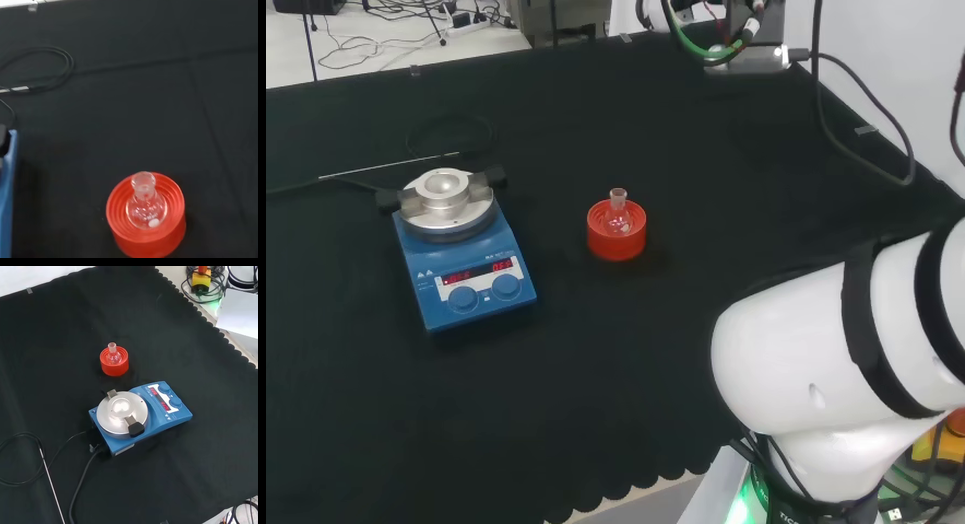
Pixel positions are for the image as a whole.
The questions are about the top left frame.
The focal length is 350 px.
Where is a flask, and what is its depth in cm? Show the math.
Location: (145, 205)
Opposite edges: (128, 200), (165, 200)
Apparent size = 165 - 128 = 37 px
Physical size: about 4.4 cm
Depth = focal length * physical size / apparent size = 350 * 4.4 / 37 = 41.6 cm
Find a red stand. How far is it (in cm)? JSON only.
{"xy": [149, 243], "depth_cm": 39.2}
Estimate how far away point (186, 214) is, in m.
0.463
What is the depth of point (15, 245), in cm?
44.7
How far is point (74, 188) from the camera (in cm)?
50.3
